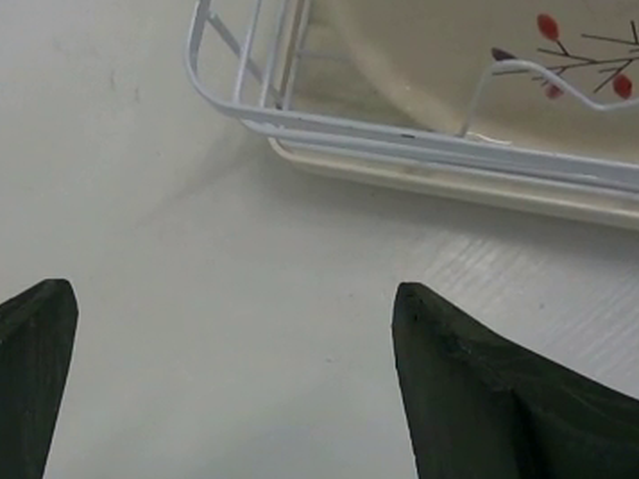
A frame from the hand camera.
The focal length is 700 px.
Estimate how far from the lens pixel (115, 274) is.
(A) 48.9cm
(B) 34.9cm
(B)
Distance from pixel (238, 458) to pixel (115, 274)?
(A) 5.8cm
(B) 10.9cm
(B)
Taking depth into account, what's the distance between pixel (598, 315) and pixel (308, 424)?
(A) 55.7cm
(B) 14.1cm
(C) 28.0cm
(D) 7.1cm
(B)
How far away does pixel (339, 352) sit from the point where this was shot?
(A) 149.3cm
(B) 70.7cm
(C) 15.8cm
(D) 33.4cm
(D)
Measure the straight-line distance from pixel (339, 352) to pixel (314, 436).
(A) 6.1cm
(B) 2.7cm
(C) 4.1cm
(C)
